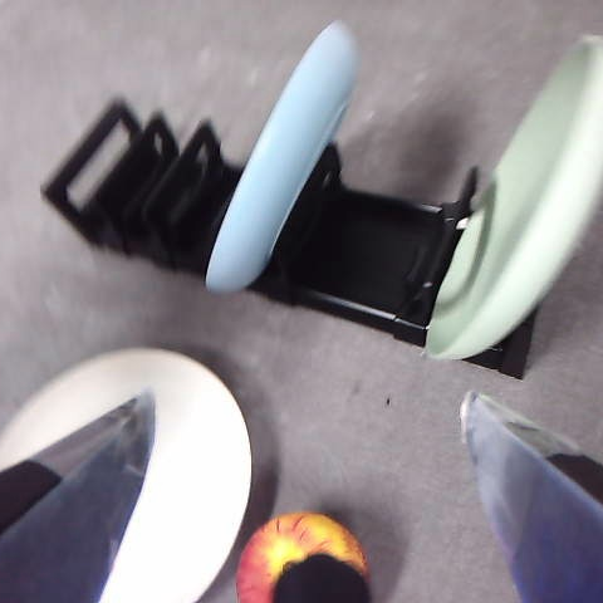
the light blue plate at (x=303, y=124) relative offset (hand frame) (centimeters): left by 0.4; up by 5.0; forward by 20.5
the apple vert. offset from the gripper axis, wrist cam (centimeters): down by 16.3
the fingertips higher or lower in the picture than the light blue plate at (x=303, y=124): lower
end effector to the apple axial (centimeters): 12.8
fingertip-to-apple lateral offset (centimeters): left by 0.9
